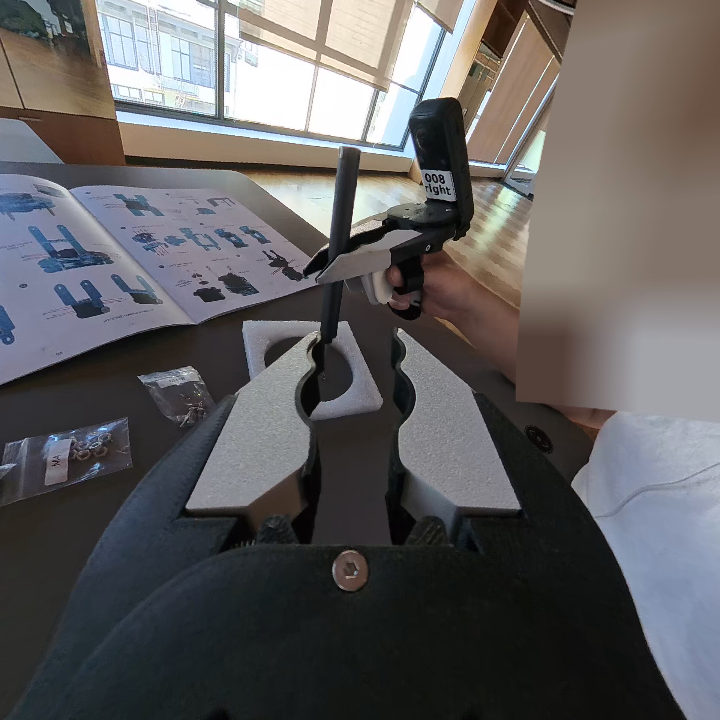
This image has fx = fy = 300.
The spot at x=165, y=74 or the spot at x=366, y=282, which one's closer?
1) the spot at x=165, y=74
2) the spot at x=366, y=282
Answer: 2
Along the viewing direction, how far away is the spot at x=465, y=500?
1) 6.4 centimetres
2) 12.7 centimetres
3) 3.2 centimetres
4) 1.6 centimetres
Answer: 1
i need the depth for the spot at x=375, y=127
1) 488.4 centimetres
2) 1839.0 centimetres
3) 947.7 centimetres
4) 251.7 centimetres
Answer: 1
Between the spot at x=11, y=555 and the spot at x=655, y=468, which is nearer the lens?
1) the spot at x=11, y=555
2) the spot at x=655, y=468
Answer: 1
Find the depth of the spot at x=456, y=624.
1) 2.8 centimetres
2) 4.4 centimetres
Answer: 2
